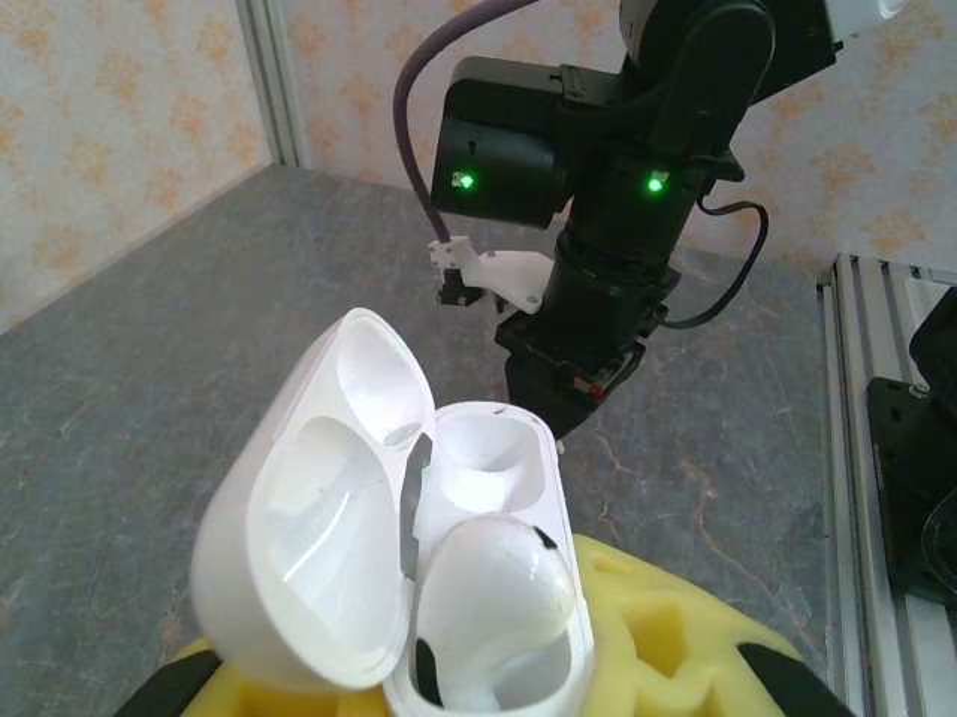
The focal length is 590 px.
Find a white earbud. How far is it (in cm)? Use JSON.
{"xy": [497, 601], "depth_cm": 5.5}
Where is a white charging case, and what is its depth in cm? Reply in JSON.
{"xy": [326, 519], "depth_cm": 5.9}
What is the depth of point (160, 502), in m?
0.406
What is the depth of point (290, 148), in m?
0.827
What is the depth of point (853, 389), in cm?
49.4
